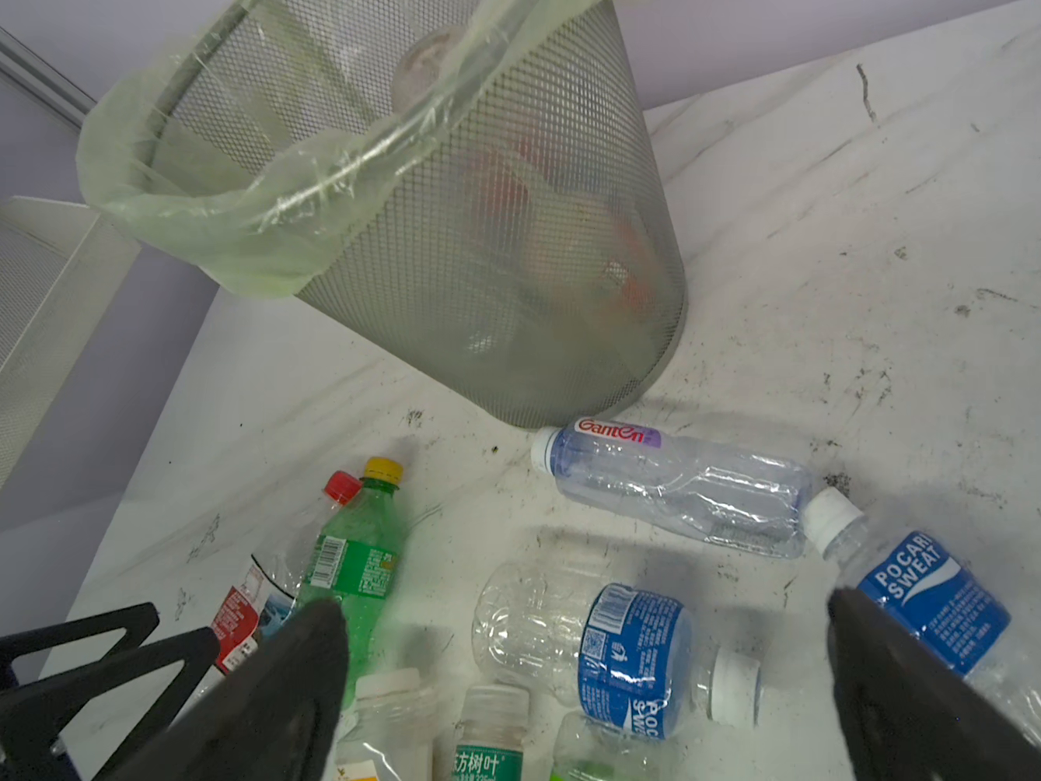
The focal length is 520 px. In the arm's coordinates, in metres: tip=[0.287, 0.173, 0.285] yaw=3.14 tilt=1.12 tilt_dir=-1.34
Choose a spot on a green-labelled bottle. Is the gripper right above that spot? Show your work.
Green-labelled bottle: pixel (357, 550)
Spot straight below the gripper: (773, 672)
Offset right in the picture ≈ -0.270 m
Offset up in the picture ≈ 0.076 m
Picture right, in the arm's axes = (cos(yaw), sin(yaw)) = (cos(3.14), sin(3.14)) = (-1.000, 0.002)
Picture up, in the arm's axes = (-sin(yaw), cos(yaw)) = (-0.002, -1.000)
Move = offset right × picture right + offset up × picture up = -0.270 × (-1.000, 0.002) + 0.076 × (-0.002, -1.000) = (0.270, -0.077) m
Target = tip + move = (0.287, 0.173) + (0.270, -0.077) = (0.557, 0.096) m
Distance to move = √(0.270² + (-0.077)²) = 0.281 m
Lined up (within 0.02 m)? 0.281 ≥ 0.02, so no
